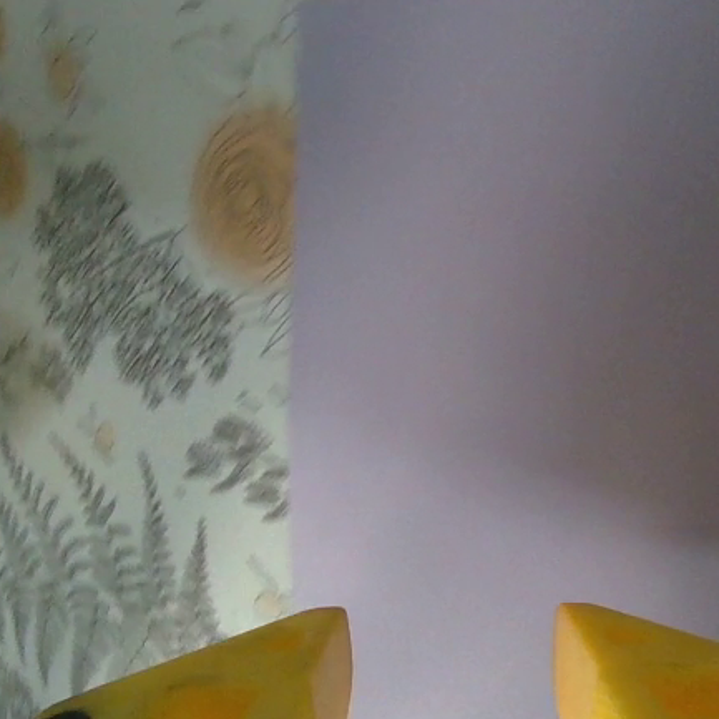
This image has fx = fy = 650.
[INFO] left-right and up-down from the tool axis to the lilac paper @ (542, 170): Right: 17 mm, up: 58 mm
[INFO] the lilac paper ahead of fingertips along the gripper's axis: 56 mm
